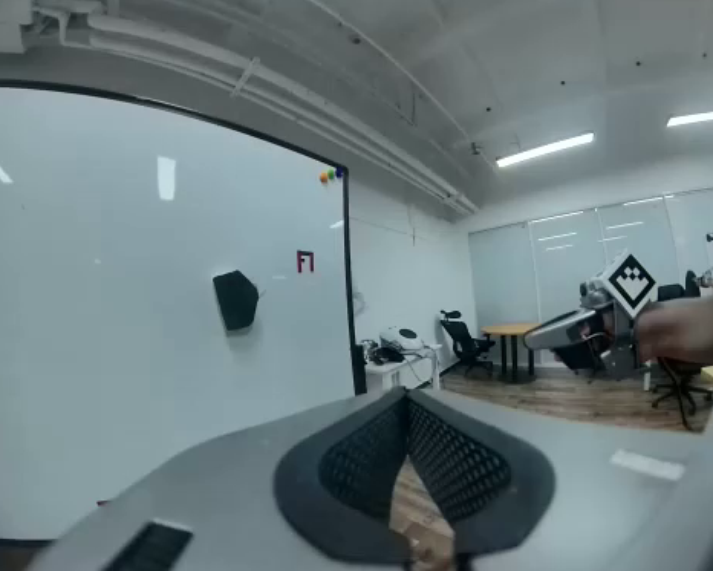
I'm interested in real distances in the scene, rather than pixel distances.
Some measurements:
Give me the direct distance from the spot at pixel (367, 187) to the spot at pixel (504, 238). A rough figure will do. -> About 237 centimetres
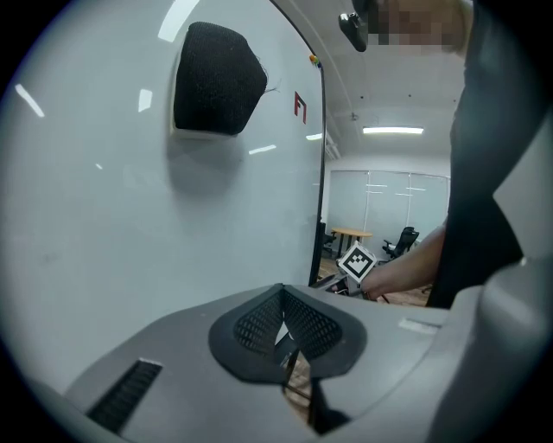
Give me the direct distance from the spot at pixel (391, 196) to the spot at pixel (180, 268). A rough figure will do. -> About 392 centimetres
